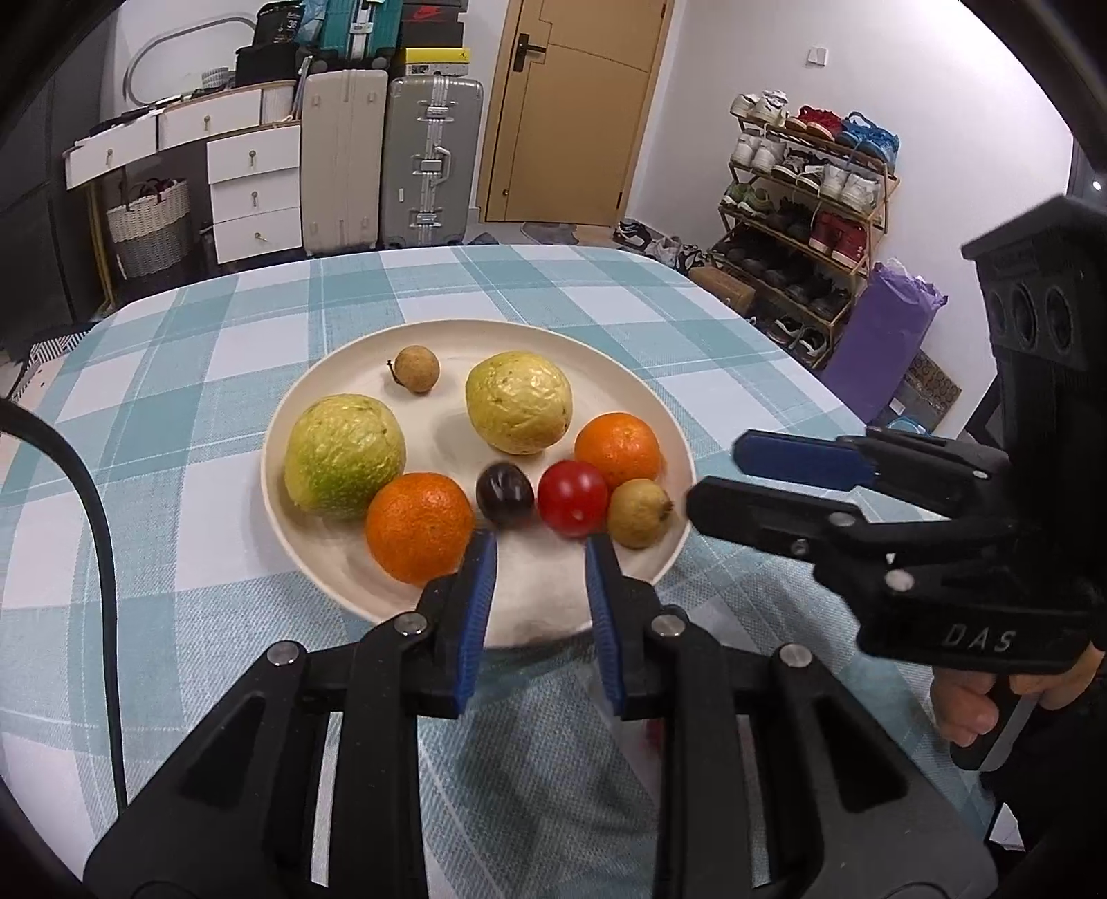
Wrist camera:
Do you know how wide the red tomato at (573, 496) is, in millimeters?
It's about 29 millimeters across.
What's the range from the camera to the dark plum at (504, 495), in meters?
Maybe 0.162 meters.
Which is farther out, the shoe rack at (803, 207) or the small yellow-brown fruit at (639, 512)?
Looks like the shoe rack.
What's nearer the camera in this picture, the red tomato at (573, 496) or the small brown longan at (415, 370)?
It looks like the red tomato is nearer.
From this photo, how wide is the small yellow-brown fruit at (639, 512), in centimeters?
Approximately 2.5 centimeters.
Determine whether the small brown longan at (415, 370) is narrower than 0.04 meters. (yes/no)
Yes.
